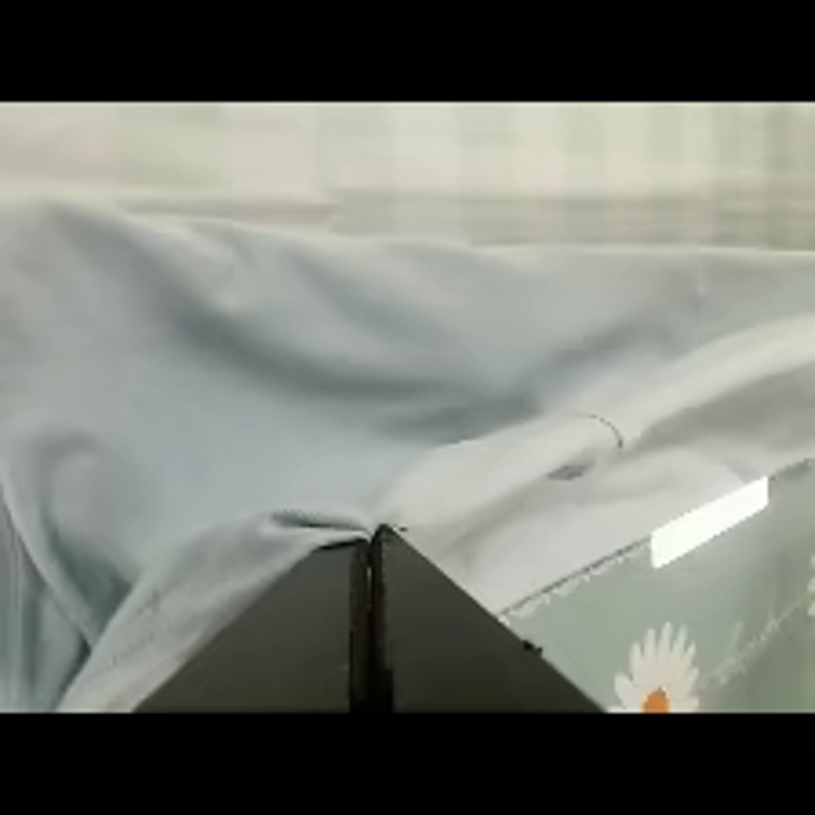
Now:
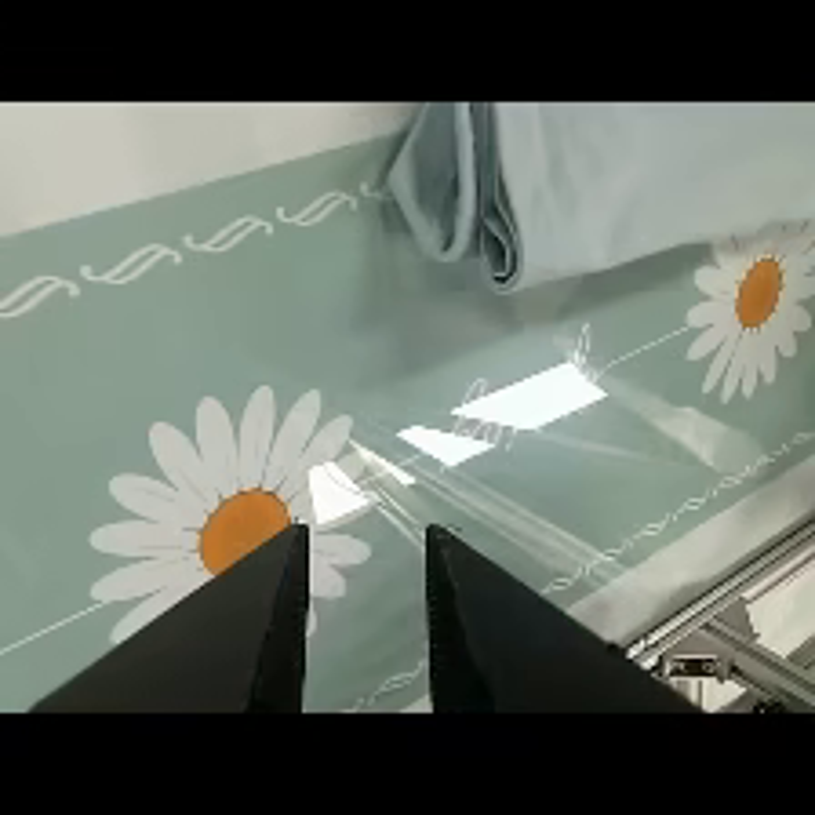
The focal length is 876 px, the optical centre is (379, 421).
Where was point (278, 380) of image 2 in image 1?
out of view
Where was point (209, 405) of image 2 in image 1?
out of view
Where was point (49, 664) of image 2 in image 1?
out of view
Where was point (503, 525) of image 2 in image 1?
out of view
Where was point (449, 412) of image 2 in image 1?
out of view
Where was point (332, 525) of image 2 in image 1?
out of view
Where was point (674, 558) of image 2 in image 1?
out of view
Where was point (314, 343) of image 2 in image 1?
out of view
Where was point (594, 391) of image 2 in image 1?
out of view
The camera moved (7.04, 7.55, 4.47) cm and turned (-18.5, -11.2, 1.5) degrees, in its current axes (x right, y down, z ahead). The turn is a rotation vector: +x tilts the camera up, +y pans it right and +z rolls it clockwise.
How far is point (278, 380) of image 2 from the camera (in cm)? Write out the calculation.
Same point in image 1: out of view, so can't triangulate
Depth by eye ≈ 31.9 cm
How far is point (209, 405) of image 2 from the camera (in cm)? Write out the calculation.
Same point in image 1: out of view, so can't triangulate
Depth by eye ≈ 30.6 cm
